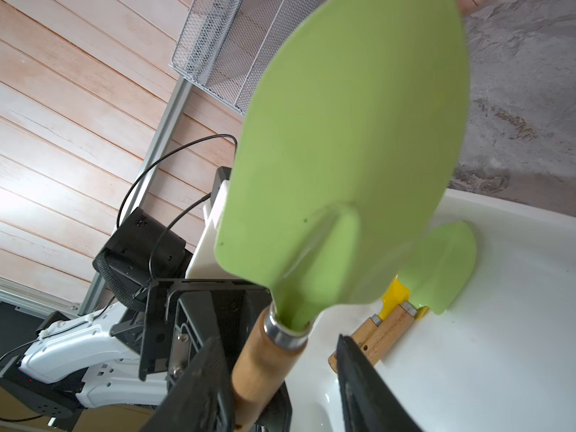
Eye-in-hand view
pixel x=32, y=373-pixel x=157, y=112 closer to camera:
pixel x=32, y=373
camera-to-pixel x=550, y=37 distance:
11.7 in
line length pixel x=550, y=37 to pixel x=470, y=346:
13.8 in
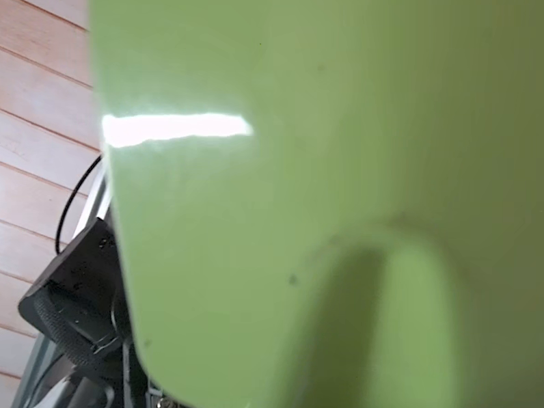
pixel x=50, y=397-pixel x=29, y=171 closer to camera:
pixel x=50, y=397
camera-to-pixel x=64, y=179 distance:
27.3 in
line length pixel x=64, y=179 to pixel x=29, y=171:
1.8 in
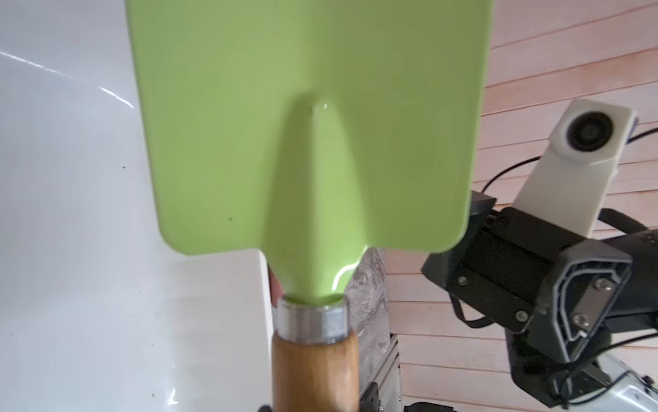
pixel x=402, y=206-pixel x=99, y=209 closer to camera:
pixel x=402, y=206
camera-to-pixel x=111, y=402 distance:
6.5 in
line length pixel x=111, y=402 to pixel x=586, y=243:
11.0 in
